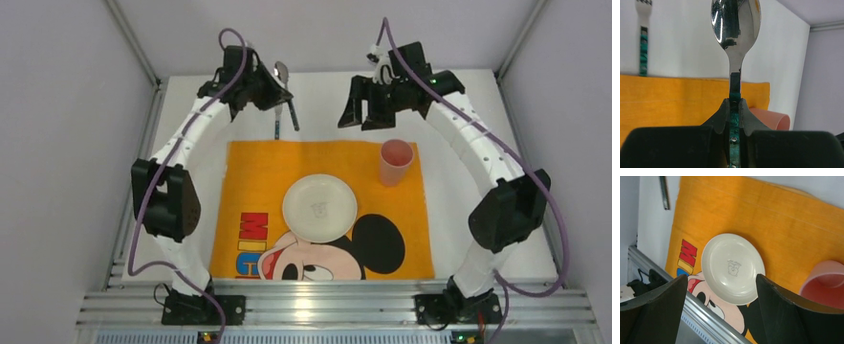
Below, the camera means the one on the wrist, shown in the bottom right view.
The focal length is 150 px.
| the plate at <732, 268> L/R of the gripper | right |
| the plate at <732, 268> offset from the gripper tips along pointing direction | 16 cm |
